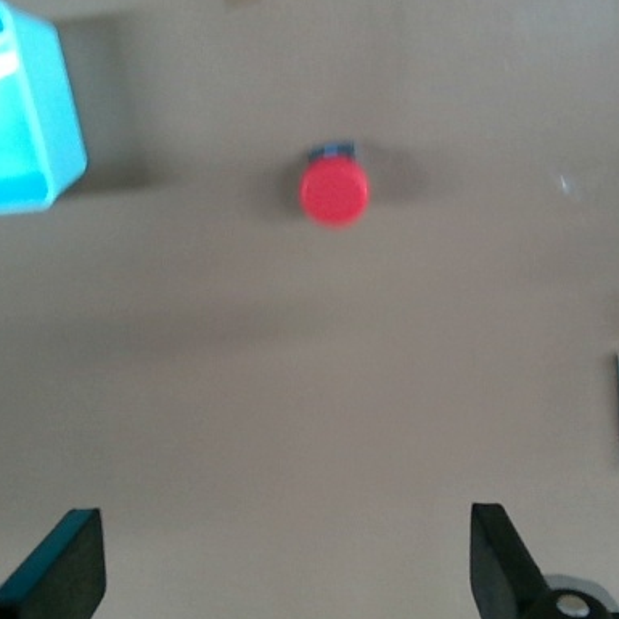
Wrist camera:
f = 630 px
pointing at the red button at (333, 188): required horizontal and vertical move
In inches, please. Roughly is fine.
right: 0 and up: 4
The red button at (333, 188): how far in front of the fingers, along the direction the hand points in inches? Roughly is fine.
7
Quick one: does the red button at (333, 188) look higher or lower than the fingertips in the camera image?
higher
